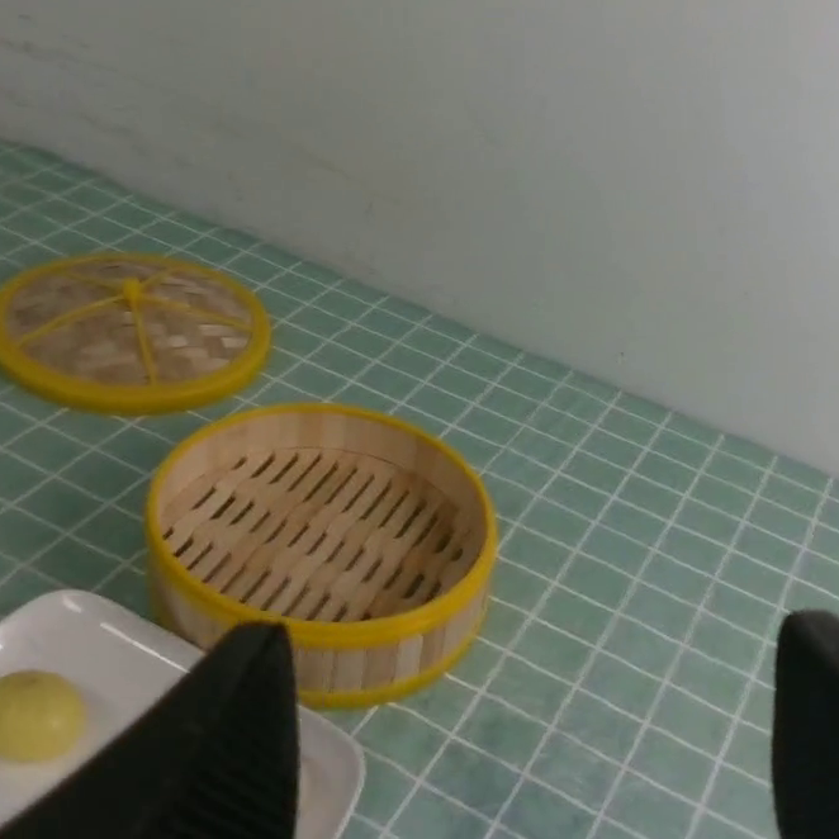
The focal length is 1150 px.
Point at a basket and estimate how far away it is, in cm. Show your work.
Location: (320, 507)
Edge pixels: (166, 460), (478, 628)
Apparent size = √((478 − 166)² + (628 − 460)²) = 354 px
True size ≈ 23.3 cm
Depth = focal length × true size ÷ apparent size = 1150 × 23.3 ÷ 354 = 75.7 cm
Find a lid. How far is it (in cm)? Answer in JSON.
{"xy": [128, 333], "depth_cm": 93.7}
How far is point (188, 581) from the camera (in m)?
0.672
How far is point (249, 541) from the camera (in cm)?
75.8
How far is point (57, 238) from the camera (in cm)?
110.0
